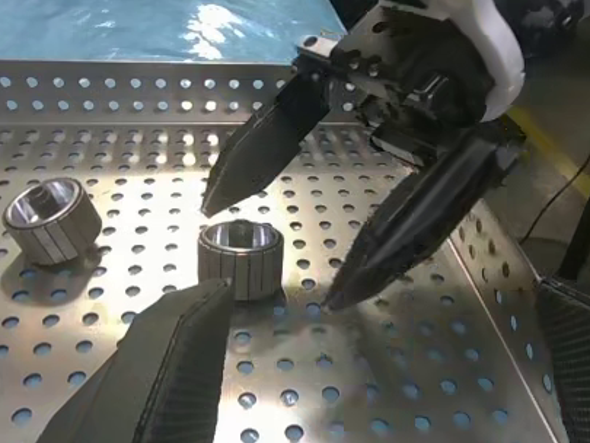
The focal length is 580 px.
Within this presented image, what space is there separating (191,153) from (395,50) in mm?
154

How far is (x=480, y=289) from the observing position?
0.807ft

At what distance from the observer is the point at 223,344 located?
3.86 inches

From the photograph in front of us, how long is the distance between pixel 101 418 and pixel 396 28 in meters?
0.191

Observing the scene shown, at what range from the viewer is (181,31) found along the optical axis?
0.496 meters

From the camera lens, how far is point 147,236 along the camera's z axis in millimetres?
270

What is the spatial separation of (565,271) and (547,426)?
1.098 metres

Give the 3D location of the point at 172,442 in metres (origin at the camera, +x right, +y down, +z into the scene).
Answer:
(-0.015, 0.027, 0.070)

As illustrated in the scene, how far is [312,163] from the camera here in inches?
13.07

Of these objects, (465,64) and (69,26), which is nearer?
(465,64)

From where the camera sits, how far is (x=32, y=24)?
0.496m

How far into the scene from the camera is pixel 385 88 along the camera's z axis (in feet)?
0.709

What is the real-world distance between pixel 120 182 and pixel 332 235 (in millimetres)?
117

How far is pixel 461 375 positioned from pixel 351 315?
4.9 cm

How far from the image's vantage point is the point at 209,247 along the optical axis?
22.6cm

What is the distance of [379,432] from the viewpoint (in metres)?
0.186

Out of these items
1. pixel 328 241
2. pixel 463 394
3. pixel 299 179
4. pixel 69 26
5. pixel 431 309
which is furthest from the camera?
pixel 69 26

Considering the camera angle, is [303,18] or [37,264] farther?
[303,18]

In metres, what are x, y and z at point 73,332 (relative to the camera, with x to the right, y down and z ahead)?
(-0.084, 0.043, 0.218)

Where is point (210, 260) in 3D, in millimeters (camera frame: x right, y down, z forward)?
(-33, 16, 228)

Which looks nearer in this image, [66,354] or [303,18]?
[66,354]

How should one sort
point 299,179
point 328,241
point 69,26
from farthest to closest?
point 69,26 > point 299,179 > point 328,241

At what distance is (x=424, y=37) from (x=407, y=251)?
81mm
